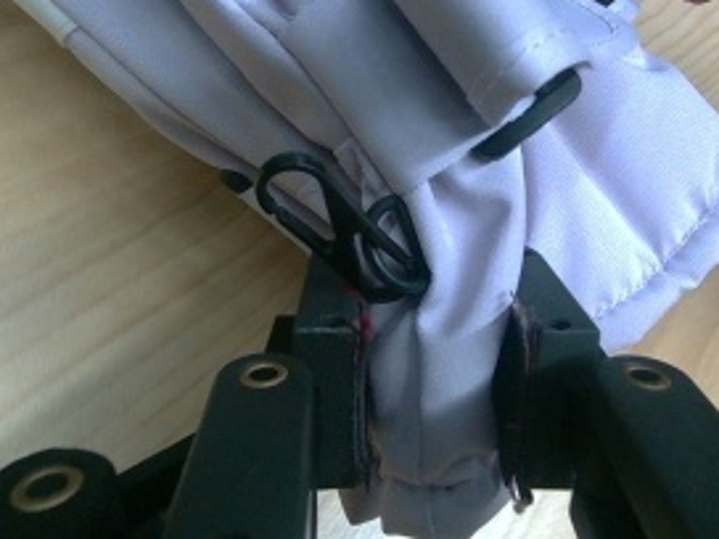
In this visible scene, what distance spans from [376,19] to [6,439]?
0.110 meters

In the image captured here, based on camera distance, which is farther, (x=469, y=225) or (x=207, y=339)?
(x=207, y=339)

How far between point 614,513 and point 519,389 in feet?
0.062

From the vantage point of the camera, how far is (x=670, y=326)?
0.636 feet

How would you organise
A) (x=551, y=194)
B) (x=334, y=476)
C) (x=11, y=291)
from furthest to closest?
(x=11, y=291)
(x=551, y=194)
(x=334, y=476)

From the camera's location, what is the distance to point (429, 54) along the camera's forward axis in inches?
3.12

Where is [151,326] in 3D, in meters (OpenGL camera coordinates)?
(-0.050, -0.014, -0.138)

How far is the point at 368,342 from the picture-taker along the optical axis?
3.46 inches

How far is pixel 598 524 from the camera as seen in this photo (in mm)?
70

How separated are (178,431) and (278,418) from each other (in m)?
0.075

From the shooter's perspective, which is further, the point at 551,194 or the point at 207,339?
the point at 207,339

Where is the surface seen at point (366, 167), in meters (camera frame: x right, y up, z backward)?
(0.001, 0.015, -0.085)

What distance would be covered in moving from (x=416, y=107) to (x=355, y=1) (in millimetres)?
17

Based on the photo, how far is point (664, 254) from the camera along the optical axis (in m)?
0.112

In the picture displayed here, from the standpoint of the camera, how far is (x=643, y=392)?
0.068 meters

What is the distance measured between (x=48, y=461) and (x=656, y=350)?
183 mm

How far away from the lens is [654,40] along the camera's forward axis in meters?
0.268

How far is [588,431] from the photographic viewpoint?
7.4 cm

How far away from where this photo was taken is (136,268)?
142mm

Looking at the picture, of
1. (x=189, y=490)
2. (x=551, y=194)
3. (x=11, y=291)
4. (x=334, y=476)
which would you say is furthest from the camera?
(x=11, y=291)

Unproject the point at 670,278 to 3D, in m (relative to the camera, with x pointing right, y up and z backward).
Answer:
(0.059, -0.002, -0.108)

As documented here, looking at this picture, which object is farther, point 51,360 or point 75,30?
point 51,360
